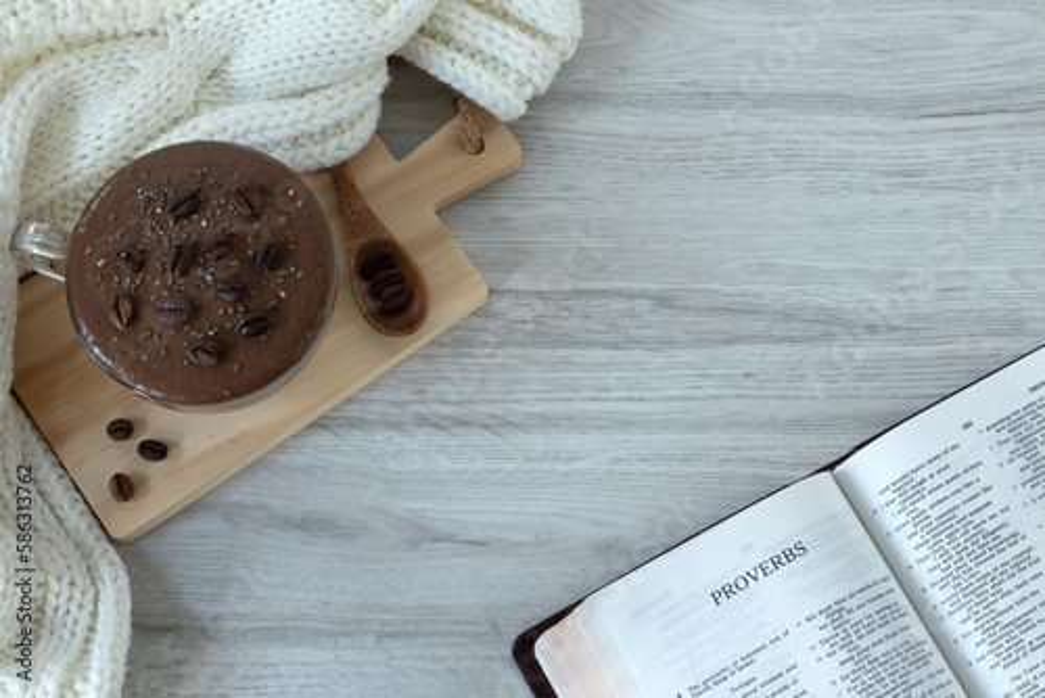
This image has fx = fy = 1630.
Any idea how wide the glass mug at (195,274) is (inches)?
3.7 inches
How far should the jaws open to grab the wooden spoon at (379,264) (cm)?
2.5 centimeters
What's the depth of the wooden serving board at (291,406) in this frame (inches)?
25.3 inches
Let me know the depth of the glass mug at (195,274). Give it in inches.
22.9 inches
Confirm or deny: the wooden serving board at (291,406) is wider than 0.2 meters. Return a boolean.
false
